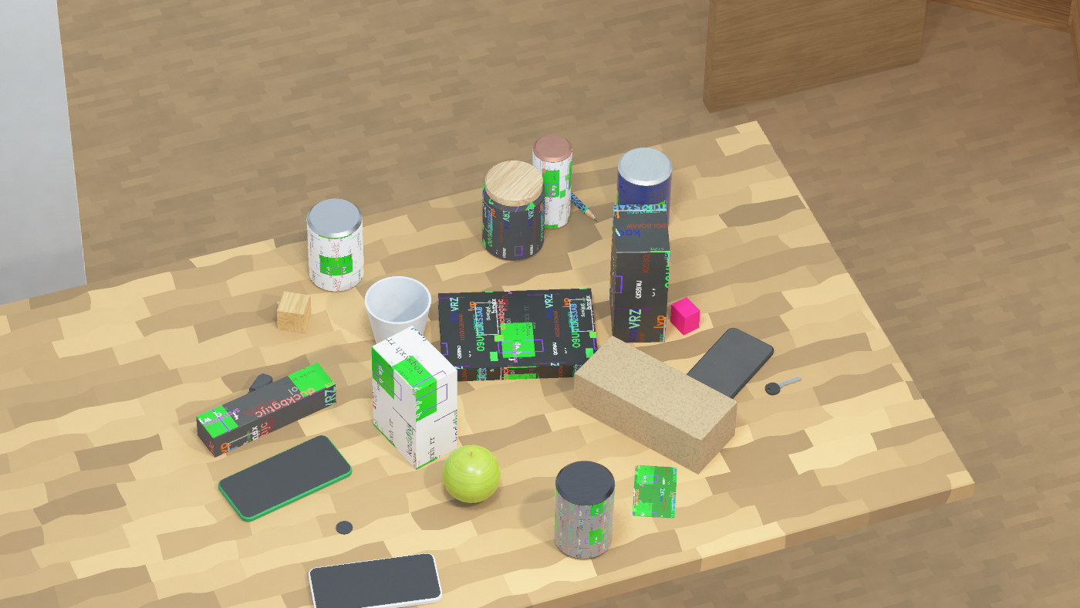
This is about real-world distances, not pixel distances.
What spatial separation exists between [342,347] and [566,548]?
0.463 m

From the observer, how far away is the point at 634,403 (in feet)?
15.022

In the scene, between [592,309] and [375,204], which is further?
[375,204]

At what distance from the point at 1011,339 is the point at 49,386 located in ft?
5.976

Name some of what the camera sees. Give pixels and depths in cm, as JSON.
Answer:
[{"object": "box", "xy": [655, 404], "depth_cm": 457.8}, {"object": "coin", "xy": [344, 527], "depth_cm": 450.9}]

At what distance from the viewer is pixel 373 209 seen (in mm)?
6012

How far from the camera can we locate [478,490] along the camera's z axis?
14.773 ft

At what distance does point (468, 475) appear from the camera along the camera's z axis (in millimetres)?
4496

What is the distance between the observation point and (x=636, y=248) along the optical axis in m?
4.628

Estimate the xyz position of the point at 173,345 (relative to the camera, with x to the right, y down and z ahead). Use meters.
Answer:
(-0.485, 0.055, 4.728)

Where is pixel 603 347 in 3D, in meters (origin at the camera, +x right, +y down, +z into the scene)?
(0.083, 0.057, 4.647)

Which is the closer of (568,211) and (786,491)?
(786,491)

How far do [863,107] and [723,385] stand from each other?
63.91 inches

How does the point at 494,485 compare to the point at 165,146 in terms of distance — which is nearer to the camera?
the point at 494,485

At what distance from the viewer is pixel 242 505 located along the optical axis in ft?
14.840

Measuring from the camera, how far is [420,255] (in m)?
4.852

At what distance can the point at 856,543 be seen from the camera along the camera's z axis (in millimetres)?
5515

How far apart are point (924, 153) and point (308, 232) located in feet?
5.554
